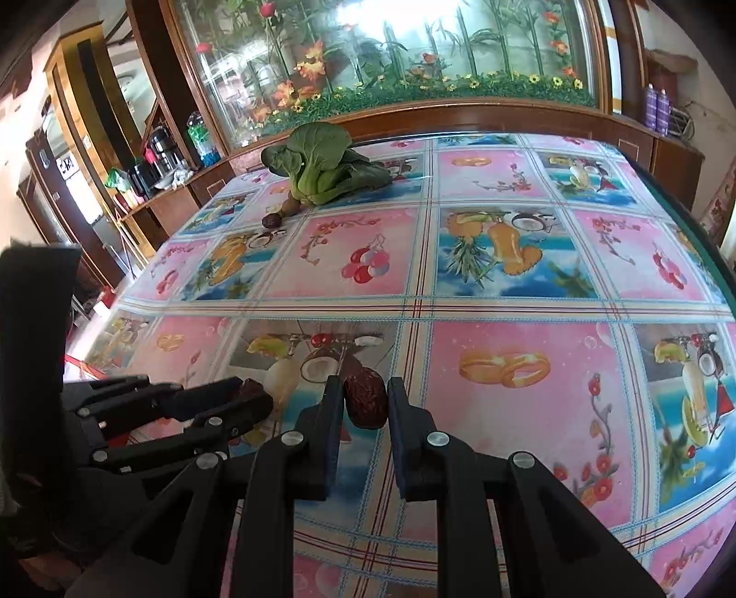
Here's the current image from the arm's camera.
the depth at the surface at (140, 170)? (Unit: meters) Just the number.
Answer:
1.027
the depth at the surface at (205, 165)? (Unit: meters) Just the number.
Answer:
1.080
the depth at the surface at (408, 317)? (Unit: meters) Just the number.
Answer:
0.173
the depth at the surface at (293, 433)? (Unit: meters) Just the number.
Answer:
0.078
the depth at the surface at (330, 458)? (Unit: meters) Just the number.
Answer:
0.074
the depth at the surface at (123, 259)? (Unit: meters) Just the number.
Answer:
2.442
